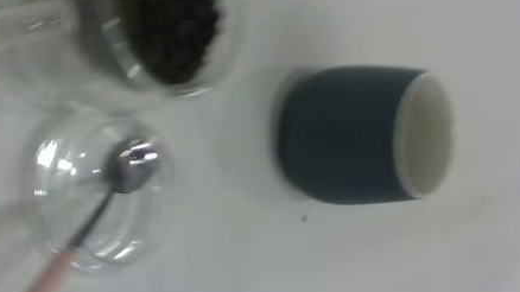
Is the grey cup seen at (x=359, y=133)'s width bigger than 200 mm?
No.
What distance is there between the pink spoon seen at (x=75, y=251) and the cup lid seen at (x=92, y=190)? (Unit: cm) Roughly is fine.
My estimate is 3 cm.
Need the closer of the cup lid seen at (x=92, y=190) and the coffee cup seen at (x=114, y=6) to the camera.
The coffee cup is closer to the camera.
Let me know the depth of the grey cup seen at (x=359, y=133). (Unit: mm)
The grey cup seen at (x=359, y=133) sits about 437 mm away.
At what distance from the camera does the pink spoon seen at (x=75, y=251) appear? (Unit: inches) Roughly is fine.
15 in from the camera.
